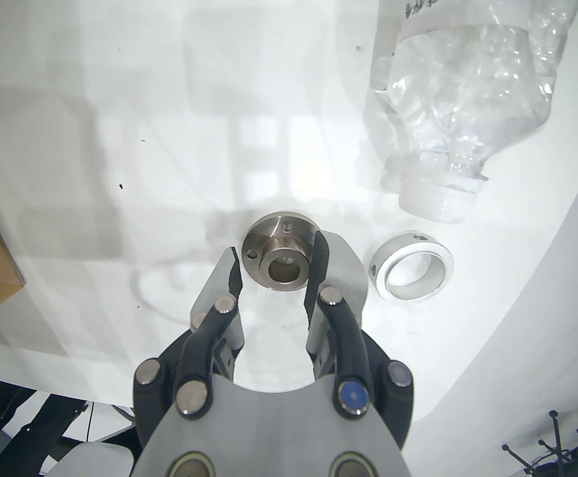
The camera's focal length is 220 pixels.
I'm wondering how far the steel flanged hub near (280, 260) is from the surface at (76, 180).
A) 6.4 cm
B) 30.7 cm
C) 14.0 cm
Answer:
C) 14.0 cm
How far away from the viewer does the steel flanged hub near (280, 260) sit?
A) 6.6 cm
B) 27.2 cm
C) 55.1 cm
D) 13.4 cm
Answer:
D) 13.4 cm
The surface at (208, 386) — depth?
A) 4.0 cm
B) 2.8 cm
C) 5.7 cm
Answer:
C) 5.7 cm
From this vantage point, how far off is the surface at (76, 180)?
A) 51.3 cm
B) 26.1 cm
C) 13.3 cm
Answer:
C) 13.3 cm
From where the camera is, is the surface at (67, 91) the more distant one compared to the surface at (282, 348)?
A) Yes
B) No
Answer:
B) No
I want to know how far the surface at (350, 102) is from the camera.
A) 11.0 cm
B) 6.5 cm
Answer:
A) 11.0 cm
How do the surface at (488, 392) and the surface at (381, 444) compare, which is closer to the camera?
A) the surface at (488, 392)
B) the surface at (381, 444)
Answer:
B) the surface at (381, 444)
